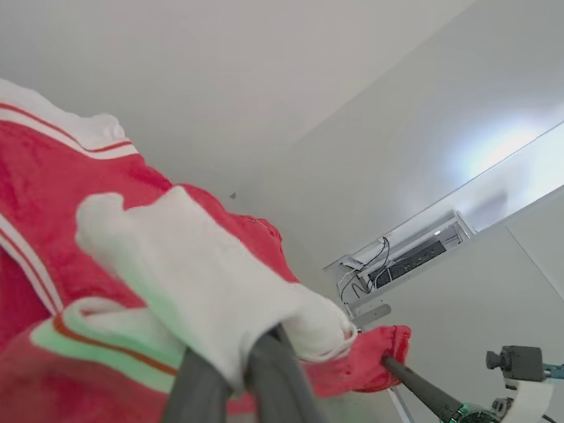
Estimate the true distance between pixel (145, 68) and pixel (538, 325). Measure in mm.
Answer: ~1325 mm.
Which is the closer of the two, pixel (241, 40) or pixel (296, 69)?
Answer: Pixel (241, 40).
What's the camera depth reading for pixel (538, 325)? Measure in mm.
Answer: ~1229 mm.
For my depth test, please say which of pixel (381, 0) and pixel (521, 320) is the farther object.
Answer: Pixel (521, 320).
